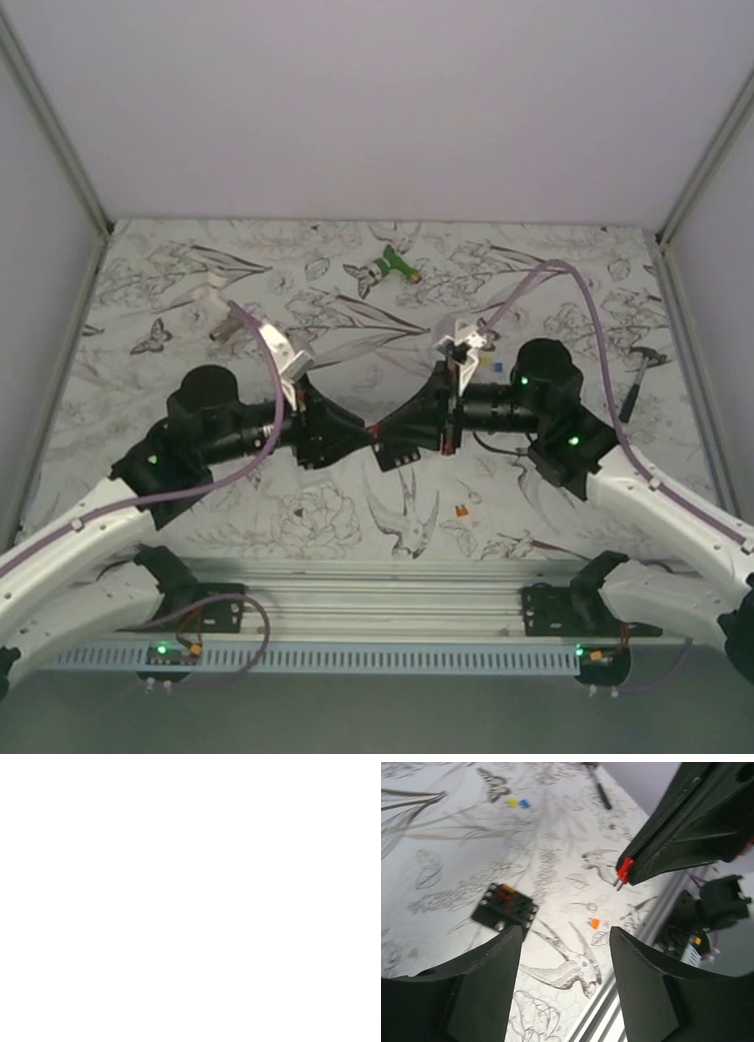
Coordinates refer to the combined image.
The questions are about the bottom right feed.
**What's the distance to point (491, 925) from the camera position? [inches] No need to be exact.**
13 in

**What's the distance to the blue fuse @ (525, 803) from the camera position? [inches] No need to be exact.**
19 in

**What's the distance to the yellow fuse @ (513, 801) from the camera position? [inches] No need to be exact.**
18 in

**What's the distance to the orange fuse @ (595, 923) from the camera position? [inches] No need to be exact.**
17 in

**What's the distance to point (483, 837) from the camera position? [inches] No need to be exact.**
16 in

